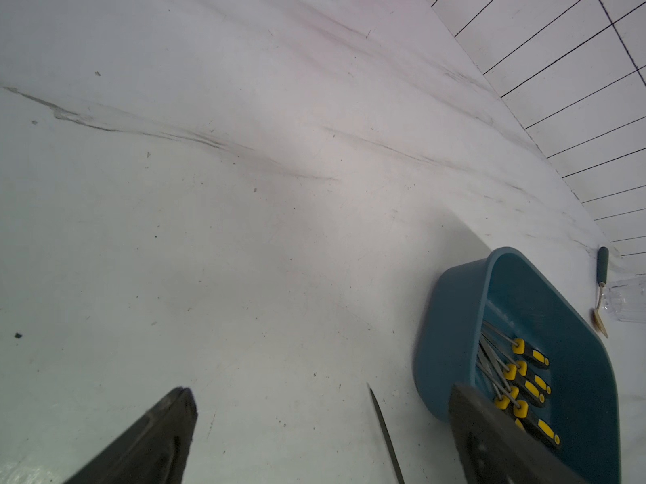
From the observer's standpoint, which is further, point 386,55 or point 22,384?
point 386,55

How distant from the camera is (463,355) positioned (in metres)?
0.21

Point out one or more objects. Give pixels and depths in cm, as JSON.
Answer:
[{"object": "box", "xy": [454, 335], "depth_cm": 23.0}, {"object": "file shaft", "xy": [385, 432], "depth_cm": 22.6}]

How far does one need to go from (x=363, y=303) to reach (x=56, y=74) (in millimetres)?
257

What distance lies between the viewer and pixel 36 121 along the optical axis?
146 mm

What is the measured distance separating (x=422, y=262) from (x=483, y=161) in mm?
213

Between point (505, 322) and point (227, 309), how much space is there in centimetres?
32.6

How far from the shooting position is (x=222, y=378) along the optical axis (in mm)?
171

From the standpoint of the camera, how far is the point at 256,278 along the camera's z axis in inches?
7.71

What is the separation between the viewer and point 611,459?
29.0 cm

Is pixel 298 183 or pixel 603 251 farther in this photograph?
pixel 603 251

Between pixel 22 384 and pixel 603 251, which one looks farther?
pixel 603 251

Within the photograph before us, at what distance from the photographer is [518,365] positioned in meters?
0.33

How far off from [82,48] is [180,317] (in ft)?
0.56

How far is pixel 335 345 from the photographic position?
21.8 centimetres

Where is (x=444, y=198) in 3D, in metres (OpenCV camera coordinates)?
(0.145, -0.049, 0.332)

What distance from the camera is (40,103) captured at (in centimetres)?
14.9

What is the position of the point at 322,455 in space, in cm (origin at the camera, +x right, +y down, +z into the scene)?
(-0.1, 14.4, 19.6)
